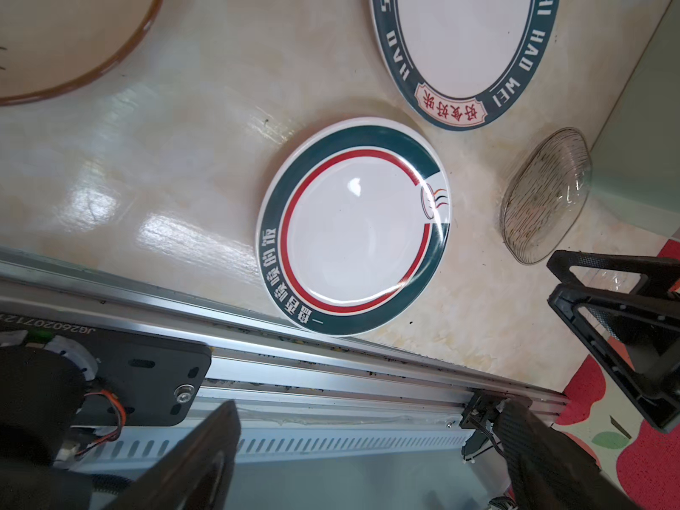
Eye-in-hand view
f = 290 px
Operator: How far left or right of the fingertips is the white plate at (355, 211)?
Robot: left 10 millimetres
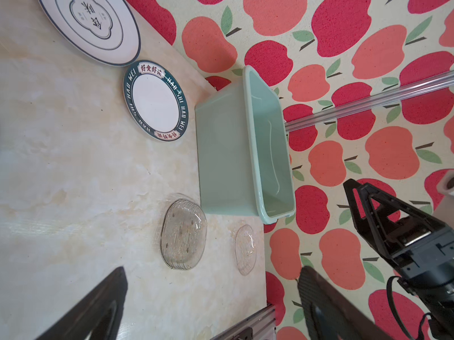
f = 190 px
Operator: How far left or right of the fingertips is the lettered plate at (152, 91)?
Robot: left 140 millimetres
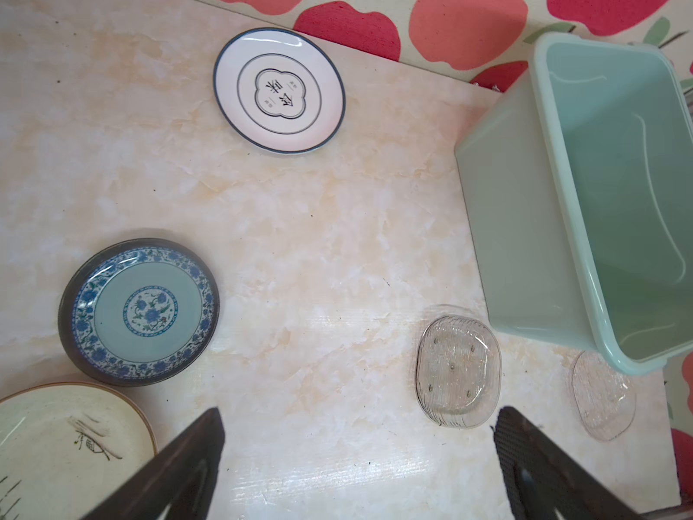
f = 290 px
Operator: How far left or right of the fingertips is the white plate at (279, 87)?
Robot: left 113 millimetres
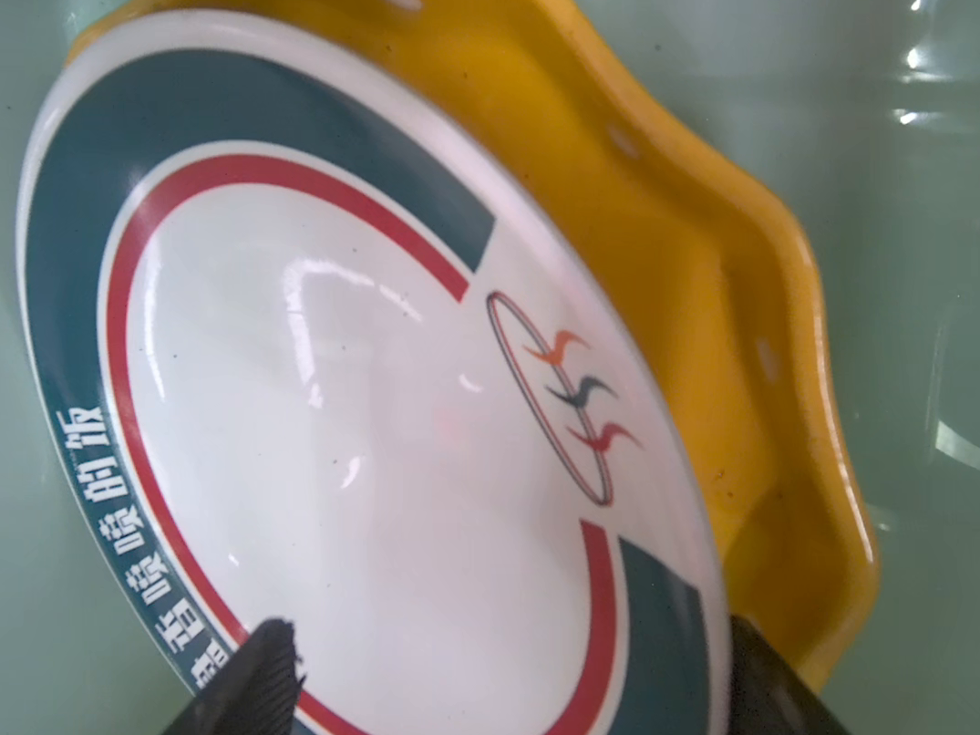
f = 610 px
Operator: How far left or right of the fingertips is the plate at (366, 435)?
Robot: left 23 millimetres
